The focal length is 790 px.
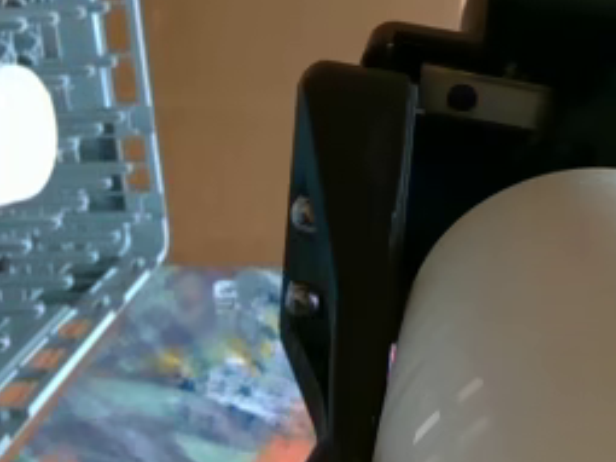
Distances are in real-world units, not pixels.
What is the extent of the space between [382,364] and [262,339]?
980 millimetres

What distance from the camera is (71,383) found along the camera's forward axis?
116.0 centimetres

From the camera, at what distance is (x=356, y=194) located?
12.6 cm

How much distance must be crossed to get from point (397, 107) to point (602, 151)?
0.132 feet

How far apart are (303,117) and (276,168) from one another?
0.81 meters

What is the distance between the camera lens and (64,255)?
2.412 ft

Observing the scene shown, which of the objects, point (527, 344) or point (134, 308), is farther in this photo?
point (134, 308)

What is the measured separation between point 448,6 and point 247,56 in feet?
0.77

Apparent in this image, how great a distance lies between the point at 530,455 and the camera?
0.07 metres

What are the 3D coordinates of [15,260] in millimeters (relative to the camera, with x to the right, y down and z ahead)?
(-253, 25, 708)

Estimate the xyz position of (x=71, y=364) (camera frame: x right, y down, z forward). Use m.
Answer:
(-0.192, 0.108, 0.665)

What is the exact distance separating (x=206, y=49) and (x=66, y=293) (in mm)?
336

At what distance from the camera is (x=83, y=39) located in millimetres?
755

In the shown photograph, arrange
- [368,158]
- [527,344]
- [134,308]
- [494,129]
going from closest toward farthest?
[527,344] < [368,158] < [494,129] < [134,308]

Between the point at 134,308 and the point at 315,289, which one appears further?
the point at 134,308

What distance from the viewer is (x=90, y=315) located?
72.7 cm

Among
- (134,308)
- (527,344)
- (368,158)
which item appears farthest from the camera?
(134,308)

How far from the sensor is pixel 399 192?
12.6 cm

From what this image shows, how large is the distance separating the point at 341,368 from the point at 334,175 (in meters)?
0.03

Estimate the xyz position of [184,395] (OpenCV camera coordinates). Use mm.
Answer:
(-171, 230, 1134)

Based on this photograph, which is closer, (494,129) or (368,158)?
(368,158)

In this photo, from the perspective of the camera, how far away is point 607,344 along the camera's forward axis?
7.8cm

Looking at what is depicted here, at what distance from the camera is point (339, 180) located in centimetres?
12.7
